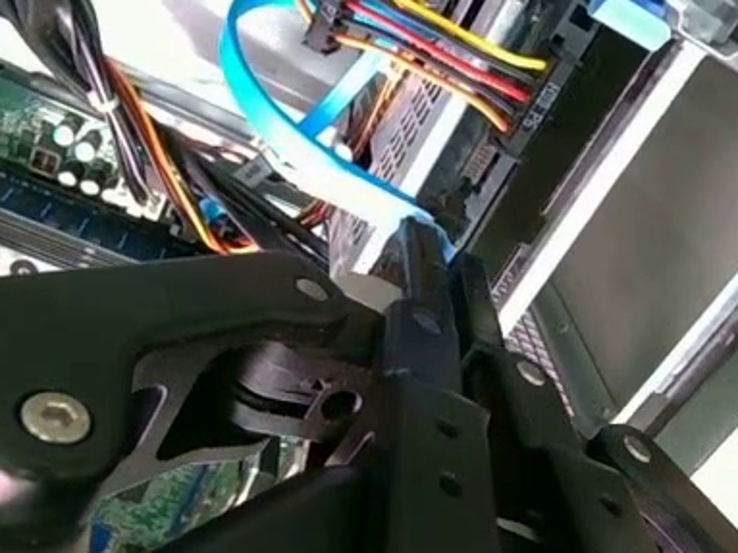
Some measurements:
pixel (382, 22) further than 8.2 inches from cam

No.

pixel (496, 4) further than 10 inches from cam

No.

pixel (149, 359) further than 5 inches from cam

No.

